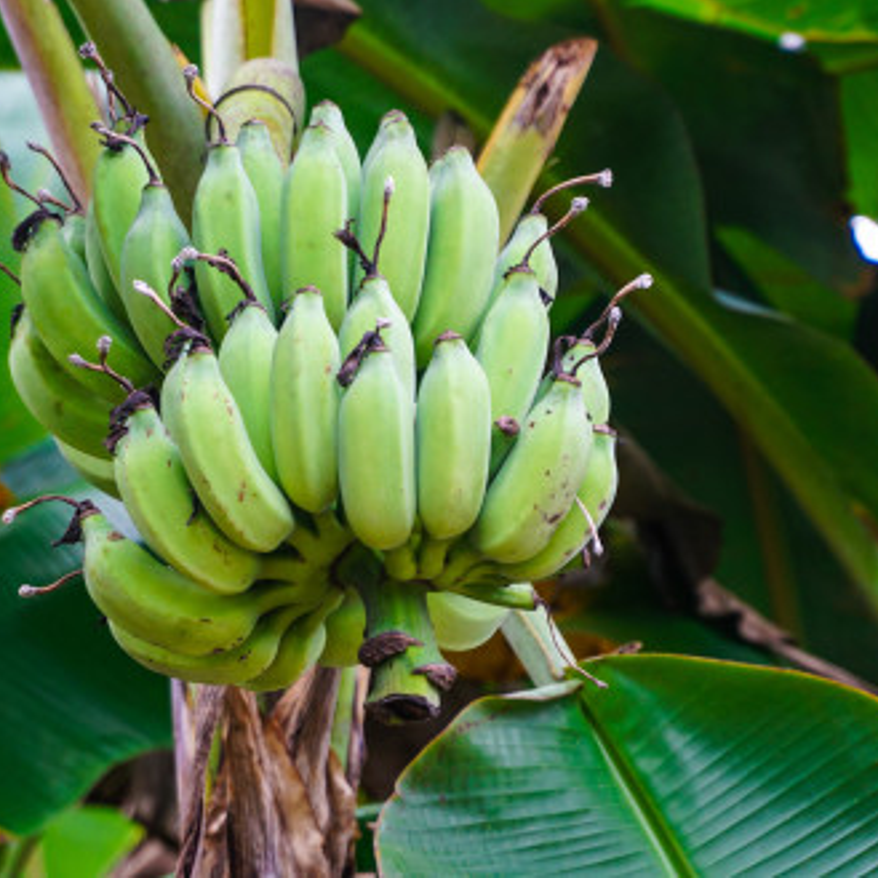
what depth is the surface at (305, 385) at
Reply in plain English.
117.1 cm from the camera.
How far into the scene is the banana bunch at (313, 404), counting from the camera? Reply in plain English.
117.2 cm.
the depth at the curved green banana at (172, 596)? Reply in plain English.
Roughly 119.9 cm.
